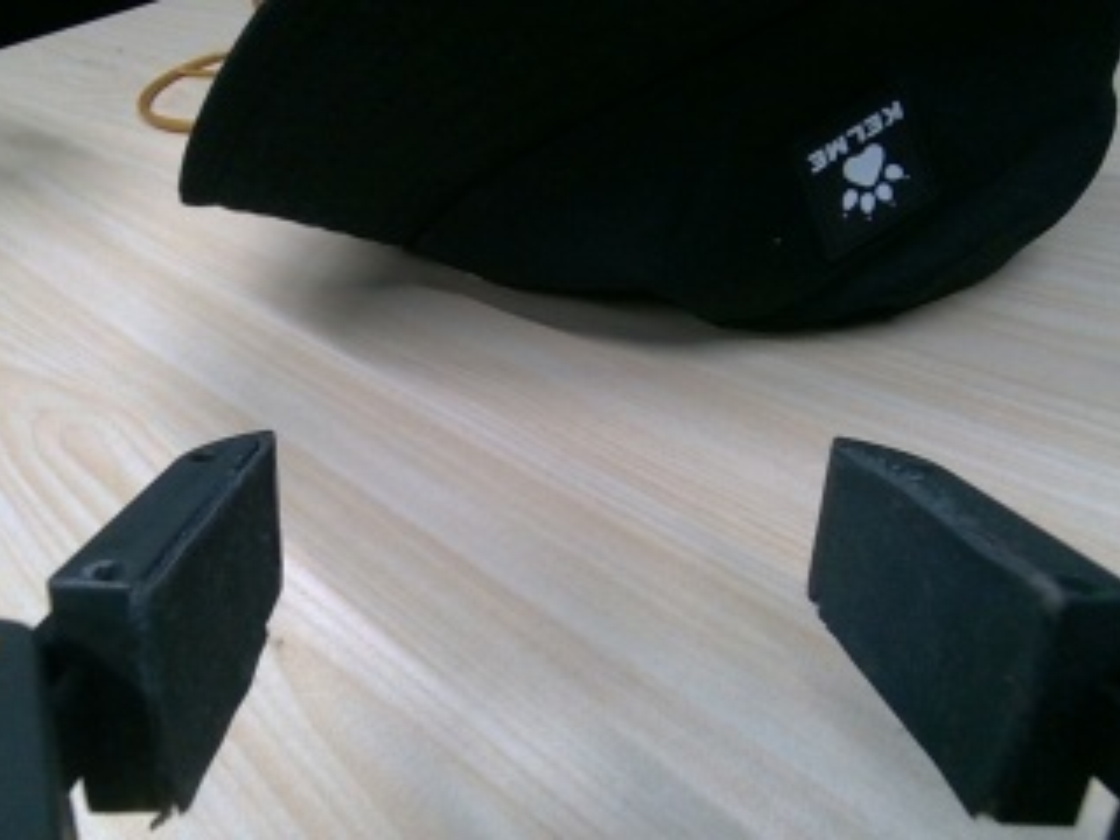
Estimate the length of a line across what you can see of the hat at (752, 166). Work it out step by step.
Physical span ≈ 24.1 cm
Edge pixels: (183, 166), (1100, 166)
Apparent span = 1100 - 183 = 917 px
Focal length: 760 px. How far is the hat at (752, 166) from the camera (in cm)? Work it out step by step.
Depth = focal length × physical span / apparent span = 760 × 24.1 / 917 = 20.0 cm
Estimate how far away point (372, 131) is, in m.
0.196
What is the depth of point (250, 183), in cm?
21.1
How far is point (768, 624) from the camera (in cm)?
14.2
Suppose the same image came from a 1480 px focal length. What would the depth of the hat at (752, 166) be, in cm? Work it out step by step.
Depth = focal length × physical span / apparent span = 1480 × 24.1 / 917 = 38.9 cm
